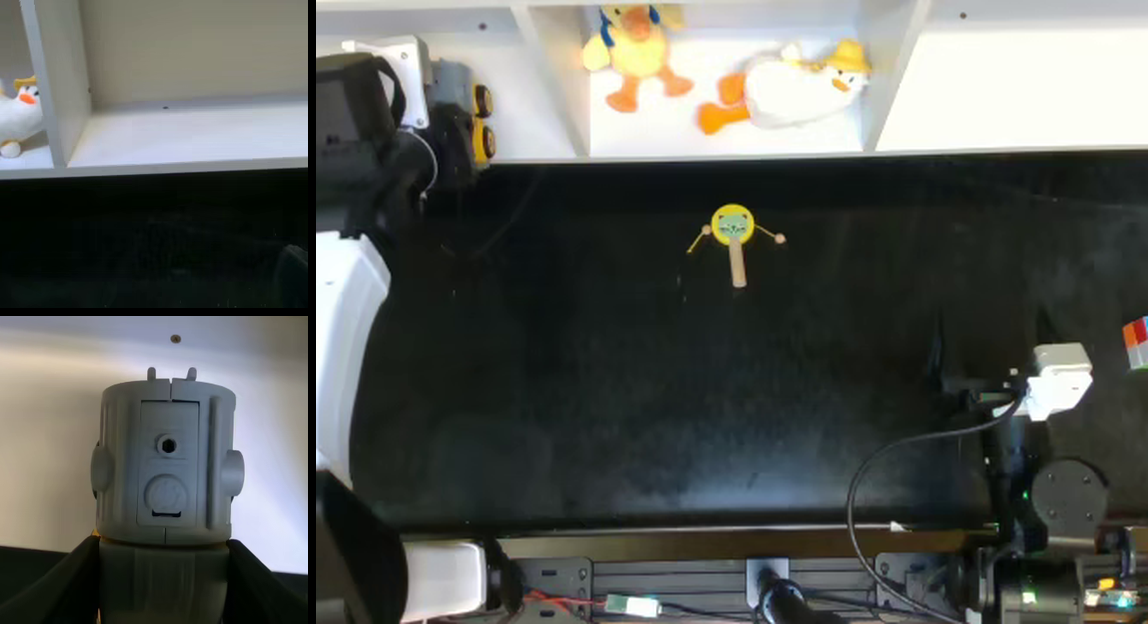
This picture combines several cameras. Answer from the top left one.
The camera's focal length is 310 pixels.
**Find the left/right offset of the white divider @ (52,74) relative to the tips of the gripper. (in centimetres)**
Left: 8.0 centimetres

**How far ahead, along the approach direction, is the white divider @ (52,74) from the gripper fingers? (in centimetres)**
22.2 centimetres

